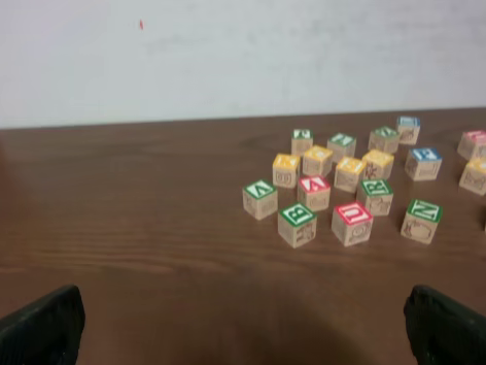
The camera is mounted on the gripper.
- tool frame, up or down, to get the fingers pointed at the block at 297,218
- Down.
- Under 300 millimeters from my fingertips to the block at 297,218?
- Yes.
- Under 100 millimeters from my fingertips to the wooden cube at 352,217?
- No.
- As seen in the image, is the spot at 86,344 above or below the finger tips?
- Below.
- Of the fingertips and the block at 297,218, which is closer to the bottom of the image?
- The fingertips.
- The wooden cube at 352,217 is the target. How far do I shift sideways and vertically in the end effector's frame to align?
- 112 millimeters to the right / 104 millimeters down.
